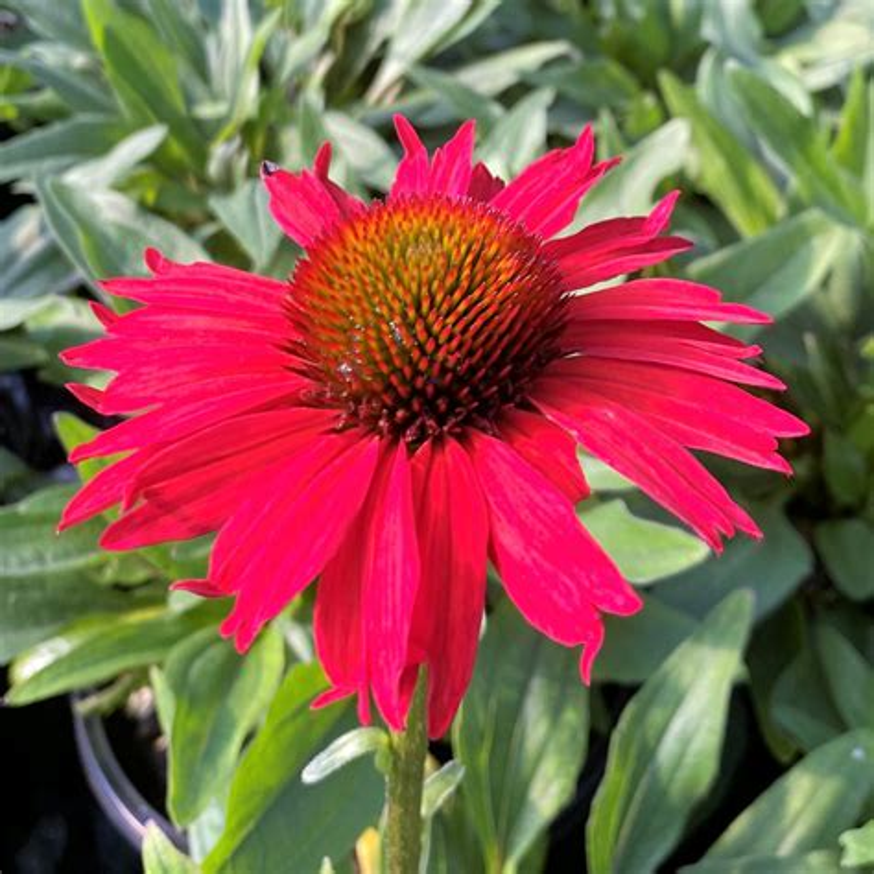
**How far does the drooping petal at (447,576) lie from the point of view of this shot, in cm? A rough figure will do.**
20 centimeters.

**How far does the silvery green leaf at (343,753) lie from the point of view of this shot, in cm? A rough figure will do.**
22 centimeters.

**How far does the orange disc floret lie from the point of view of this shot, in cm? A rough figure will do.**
23 centimeters.

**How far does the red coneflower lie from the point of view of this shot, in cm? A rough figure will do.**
23 centimeters.

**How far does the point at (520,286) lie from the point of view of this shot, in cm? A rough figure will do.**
23 centimeters.

